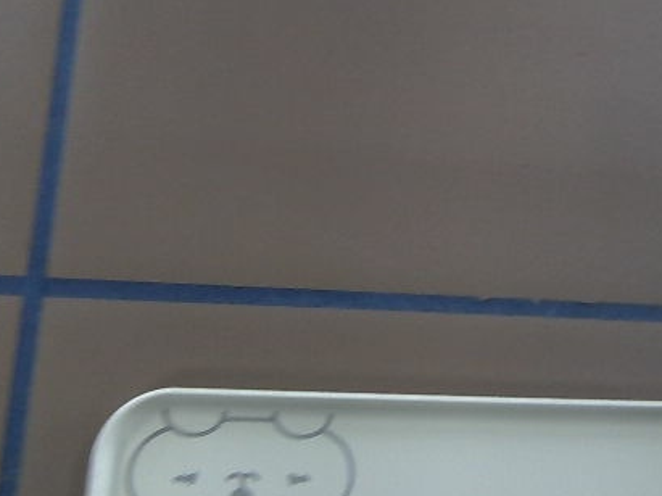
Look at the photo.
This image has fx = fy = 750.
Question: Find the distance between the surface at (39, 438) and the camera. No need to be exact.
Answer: The surface at (39, 438) sits about 39 cm away.

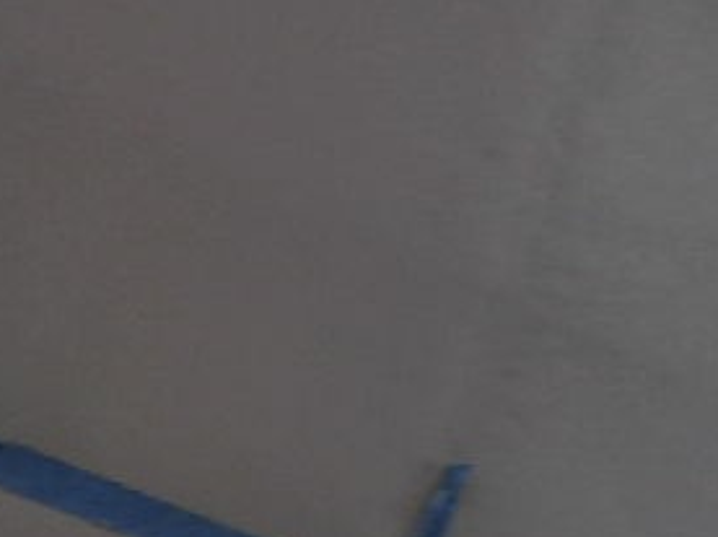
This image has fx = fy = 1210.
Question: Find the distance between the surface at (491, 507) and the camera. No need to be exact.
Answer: The surface at (491, 507) sits about 29 cm away.

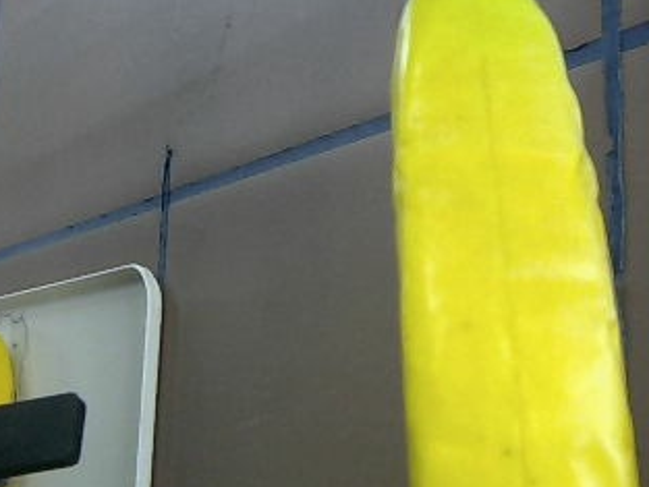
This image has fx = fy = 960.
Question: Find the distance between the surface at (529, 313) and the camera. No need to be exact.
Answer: The surface at (529, 313) sits about 13 cm away.

